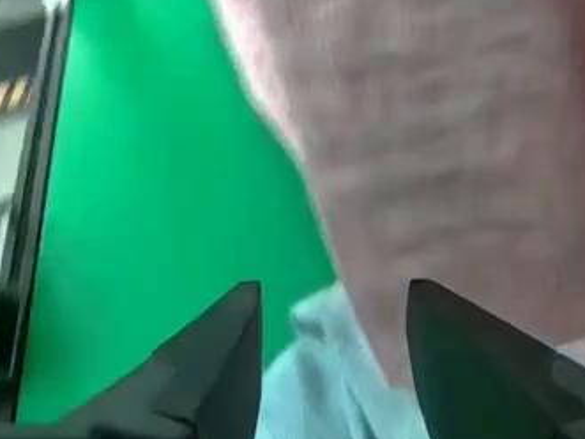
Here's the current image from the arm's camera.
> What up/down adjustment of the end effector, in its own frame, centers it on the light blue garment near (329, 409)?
down: 7.8 centimeters
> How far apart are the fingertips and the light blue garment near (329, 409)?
10.4 centimeters
